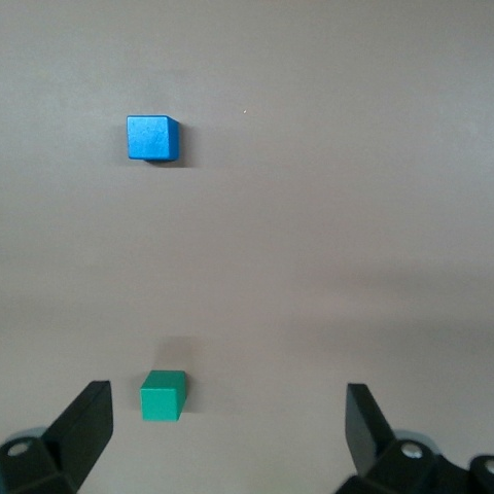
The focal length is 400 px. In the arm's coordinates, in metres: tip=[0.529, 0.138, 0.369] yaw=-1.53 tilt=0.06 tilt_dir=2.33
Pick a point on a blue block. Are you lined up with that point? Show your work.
Blue block: pixel (152, 134)
Going straight down, the gripper lands at: (262, 249)
Error right in the picture ≈ -0.123 m
Error up in the picture ≈ 0.145 m
Picture right, in the arm's axes = (cos(yaw), sin(yaw)) = (cos(-1.53), sin(-1.53)) = (0.041, -0.999)
Picture up, in the arm's axes = (-sin(yaw), cos(yaw)) = (0.999, 0.041)
Move = error right × picture right + error up × picture up = -0.123 × (0.041, -0.999) + 0.145 × (0.999, 0.041) = (0.140, 0.129) m
Target = tip + move = (0.529, 0.138) + (0.140, 0.129) = (0.669, 0.267) m
Length of the move = √(0.140² + 0.129²) = 0.190 m
Lined up (within 0.02 m)? 0.190 ≥ 0.02, so no
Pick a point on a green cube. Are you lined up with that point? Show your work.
Green cube: pixel (165, 386)
Going straight down, the gripper lands at: (262, 249)
Error right in the picture ≈ -0.130 m
Error up in the picture ≈ -0.181 m
Picture right, in the arm's axes = (cos(yaw), sin(yaw)) = (cos(-1.53), sin(-1.53)) = (0.041, -0.999)
Picture up, in the arm's axes = (-sin(yaw), cos(yaw)) = (0.999, 0.041)
Move = error right × picture right + error up × picture up = -0.130 × (0.041, -0.999) + (-0.181) × (0.999, 0.041) = (-0.186, 0.122) m
Target = tip + move = (0.529, 0.138) + (-0.186, 0.122) = (0.343, 0.260) m
Length of the move = √((-0.186)² + 0.122²) = 0.222 m
Lined up (within 0.02 m)? 0.222 ≥ 0.02, so no
